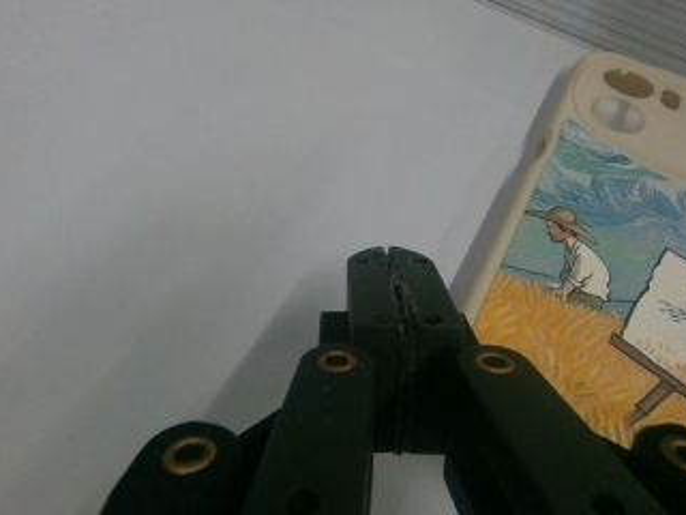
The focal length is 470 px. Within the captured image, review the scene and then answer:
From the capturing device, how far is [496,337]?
0.360 ft

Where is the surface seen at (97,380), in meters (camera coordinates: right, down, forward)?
(-0.056, 0.028, 0.107)

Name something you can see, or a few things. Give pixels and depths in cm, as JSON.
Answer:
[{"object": "case", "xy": [663, 280], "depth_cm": 12.4}]

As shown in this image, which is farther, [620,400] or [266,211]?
[266,211]

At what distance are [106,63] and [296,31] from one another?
0.232ft

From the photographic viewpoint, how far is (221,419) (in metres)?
0.105

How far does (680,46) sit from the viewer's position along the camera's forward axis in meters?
0.206

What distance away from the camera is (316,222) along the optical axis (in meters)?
0.136

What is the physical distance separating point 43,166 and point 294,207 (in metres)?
0.074

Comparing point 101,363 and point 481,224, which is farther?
point 481,224

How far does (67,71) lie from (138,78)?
2.3cm

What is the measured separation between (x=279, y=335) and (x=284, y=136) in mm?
69

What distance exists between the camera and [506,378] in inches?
2.53

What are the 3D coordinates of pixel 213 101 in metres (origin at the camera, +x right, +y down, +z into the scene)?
(-0.044, -0.052, 0.156)

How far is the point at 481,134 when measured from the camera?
163mm

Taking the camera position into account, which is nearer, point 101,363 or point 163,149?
point 101,363

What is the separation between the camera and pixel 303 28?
18.2 cm

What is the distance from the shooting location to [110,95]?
0.153 metres
